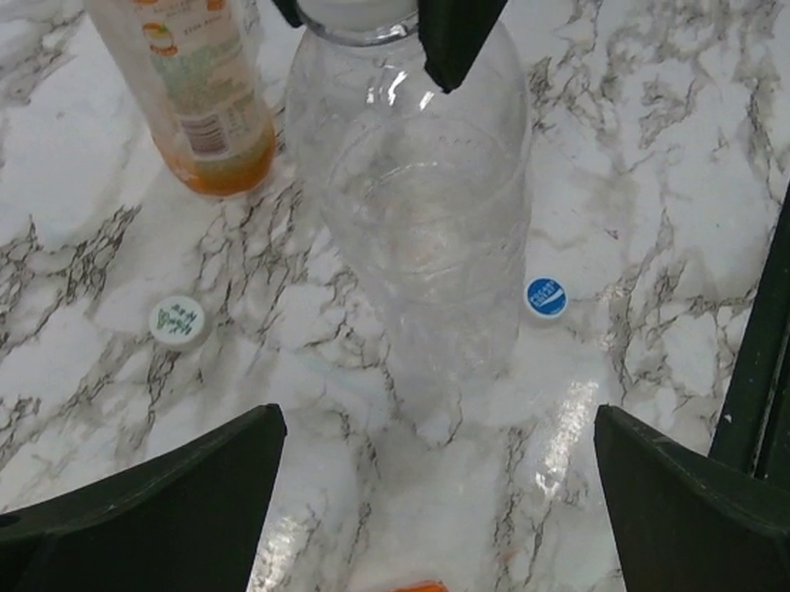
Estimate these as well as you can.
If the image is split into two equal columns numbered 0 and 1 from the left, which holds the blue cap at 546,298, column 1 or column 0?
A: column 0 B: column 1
B
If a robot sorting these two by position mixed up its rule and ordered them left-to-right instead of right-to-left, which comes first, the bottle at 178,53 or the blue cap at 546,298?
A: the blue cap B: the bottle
B
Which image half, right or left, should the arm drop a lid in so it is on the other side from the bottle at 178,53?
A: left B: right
B
